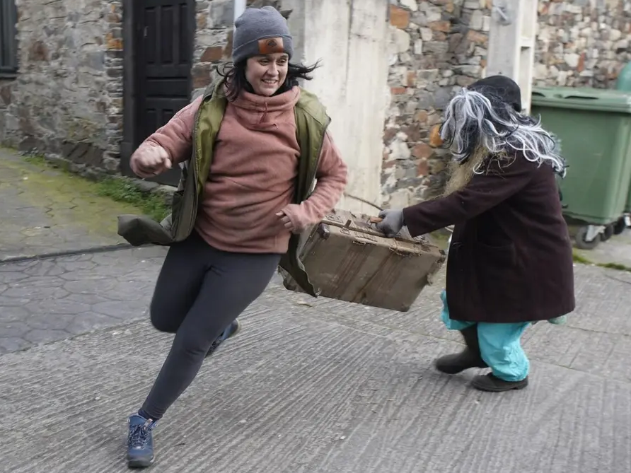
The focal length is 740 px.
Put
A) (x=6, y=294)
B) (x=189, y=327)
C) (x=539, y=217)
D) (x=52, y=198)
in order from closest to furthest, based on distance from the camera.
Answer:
(x=189, y=327) → (x=539, y=217) → (x=6, y=294) → (x=52, y=198)

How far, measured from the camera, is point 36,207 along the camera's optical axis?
6.49 m

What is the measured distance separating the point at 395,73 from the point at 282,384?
3.63 m

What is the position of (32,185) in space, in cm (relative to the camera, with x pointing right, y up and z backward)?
(-274, 49, -712)

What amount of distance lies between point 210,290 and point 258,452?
2.32 feet

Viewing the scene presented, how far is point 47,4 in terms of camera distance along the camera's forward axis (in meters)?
7.82

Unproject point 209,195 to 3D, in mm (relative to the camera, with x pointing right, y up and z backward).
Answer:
(-382, 148, -2660)

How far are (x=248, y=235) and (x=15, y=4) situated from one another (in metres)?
7.00

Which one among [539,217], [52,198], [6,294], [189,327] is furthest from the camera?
[52,198]

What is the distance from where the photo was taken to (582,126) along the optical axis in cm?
650

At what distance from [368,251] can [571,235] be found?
13.5 feet

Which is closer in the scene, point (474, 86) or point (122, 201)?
point (474, 86)

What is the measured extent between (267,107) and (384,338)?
2034 millimetres

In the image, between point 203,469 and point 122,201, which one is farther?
point 122,201

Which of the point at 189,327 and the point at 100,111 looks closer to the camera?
the point at 189,327

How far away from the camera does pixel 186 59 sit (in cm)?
651

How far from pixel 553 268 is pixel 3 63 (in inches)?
297

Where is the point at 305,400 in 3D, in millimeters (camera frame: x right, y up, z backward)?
(-47, -746, -3356)

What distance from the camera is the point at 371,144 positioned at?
6084 millimetres

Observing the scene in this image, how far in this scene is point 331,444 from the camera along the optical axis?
2963 millimetres

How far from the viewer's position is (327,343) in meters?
4.09

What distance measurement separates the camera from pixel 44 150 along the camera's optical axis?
26.4ft

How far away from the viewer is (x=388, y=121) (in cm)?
636
